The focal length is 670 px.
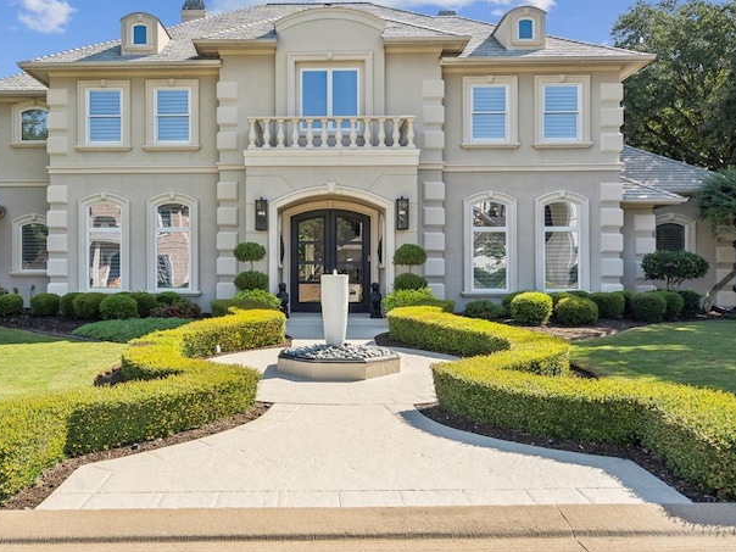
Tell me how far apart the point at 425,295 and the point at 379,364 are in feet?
19.8

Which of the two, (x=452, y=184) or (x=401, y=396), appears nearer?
(x=401, y=396)

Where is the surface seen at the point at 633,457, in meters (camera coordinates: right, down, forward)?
(2.40, 1.67, 6.37)

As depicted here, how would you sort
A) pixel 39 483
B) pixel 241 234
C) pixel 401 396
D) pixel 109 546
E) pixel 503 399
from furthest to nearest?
pixel 241 234 > pixel 401 396 > pixel 503 399 > pixel 39 483 > pixel 109 546

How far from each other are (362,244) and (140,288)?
624 centimetres

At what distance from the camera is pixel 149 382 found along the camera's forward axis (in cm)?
711

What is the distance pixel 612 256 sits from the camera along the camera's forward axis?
1883 cm

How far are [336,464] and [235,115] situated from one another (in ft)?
44.6

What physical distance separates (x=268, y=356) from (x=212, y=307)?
14.4 ft

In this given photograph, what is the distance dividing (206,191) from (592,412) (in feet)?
44.1

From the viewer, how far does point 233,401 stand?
7.55 meters

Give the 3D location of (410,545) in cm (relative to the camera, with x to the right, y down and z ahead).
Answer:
(27, 180, 445)

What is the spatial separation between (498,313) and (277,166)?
6704 millimetres

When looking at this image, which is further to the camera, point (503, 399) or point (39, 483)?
point (503, 399)

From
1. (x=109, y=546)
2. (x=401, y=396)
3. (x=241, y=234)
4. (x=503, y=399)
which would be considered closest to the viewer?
(x=109, y=546)

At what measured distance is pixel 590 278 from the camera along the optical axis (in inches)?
741

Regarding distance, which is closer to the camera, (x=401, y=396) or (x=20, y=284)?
(x=401, y=396)

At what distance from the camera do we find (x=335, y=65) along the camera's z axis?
59.3 feet

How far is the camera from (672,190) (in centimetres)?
2064

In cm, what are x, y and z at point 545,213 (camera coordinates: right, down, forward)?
(470, -165, 1882)

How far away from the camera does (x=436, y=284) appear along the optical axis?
59.1 feet

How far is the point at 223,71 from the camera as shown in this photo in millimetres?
17817

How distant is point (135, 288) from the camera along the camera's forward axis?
1781 cm
